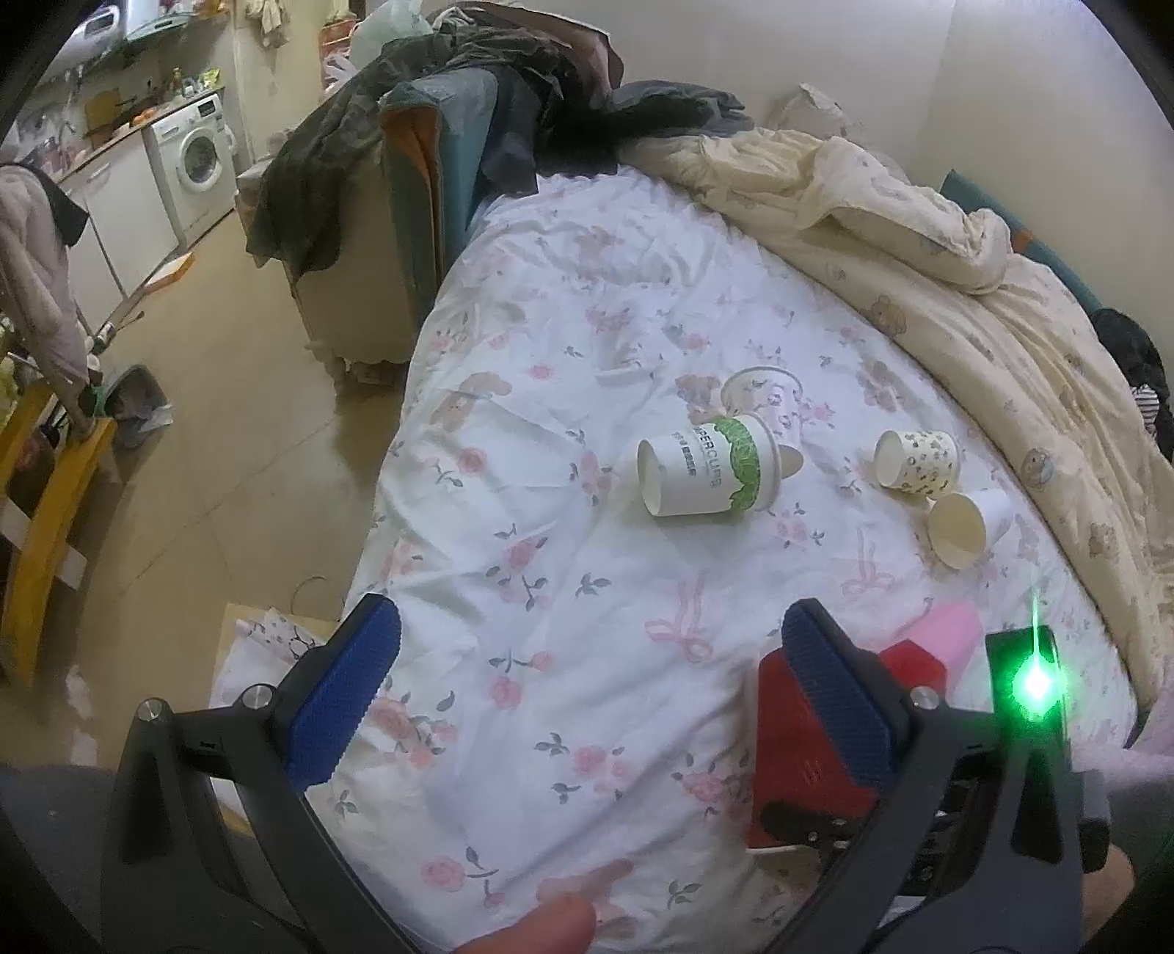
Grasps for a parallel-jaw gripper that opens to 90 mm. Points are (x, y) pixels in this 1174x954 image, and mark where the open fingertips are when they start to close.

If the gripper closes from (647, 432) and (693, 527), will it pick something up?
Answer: Yes

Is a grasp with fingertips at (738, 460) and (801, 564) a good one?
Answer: No

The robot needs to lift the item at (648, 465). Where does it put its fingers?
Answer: [[693, 423], [736, 522]]

